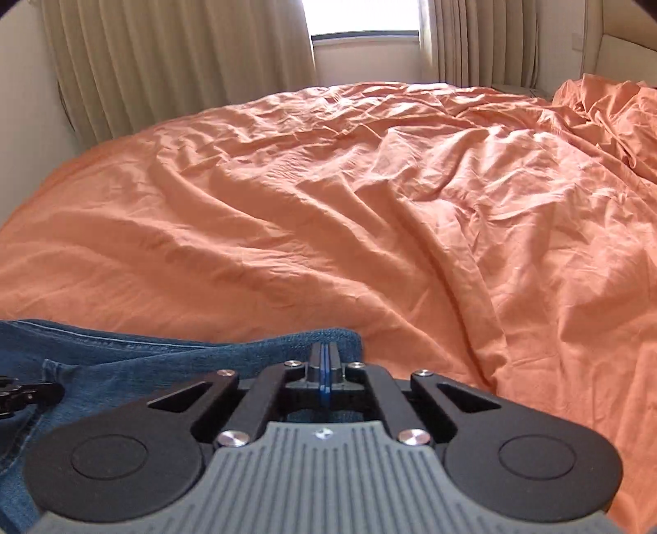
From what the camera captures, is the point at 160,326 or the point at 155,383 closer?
the point at 155,383

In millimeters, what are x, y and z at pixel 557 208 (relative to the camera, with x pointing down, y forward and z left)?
(-72, 260, -260)

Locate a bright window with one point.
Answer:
(365, 20)

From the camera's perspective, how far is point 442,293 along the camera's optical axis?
0.703ft

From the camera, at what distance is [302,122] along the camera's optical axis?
0.54 m

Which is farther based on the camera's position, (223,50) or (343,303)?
(223,50)

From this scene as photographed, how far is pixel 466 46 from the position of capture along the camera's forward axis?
3.335 feet

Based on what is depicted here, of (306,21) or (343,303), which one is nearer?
(343,303)

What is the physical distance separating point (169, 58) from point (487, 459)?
1.64m

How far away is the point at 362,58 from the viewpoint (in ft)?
3.97

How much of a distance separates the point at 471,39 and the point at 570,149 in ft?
3.65

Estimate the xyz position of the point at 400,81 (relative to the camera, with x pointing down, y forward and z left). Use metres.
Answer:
(-0.961, 1.282, -0.386)

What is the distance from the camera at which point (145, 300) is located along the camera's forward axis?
0.818ft

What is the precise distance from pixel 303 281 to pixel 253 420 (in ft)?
0.56

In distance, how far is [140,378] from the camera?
0.18 metres

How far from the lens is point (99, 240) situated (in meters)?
0.33

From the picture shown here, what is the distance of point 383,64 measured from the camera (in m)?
1.23

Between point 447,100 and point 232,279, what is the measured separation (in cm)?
61.5
